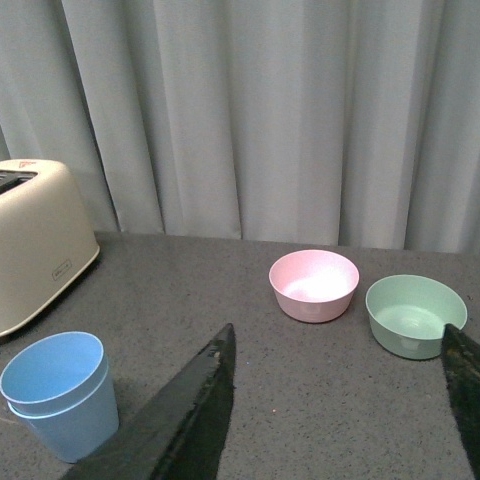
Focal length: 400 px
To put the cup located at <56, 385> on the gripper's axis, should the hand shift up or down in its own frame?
Down.
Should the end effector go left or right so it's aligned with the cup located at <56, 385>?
Left.
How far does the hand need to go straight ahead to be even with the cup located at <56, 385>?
174 mm.
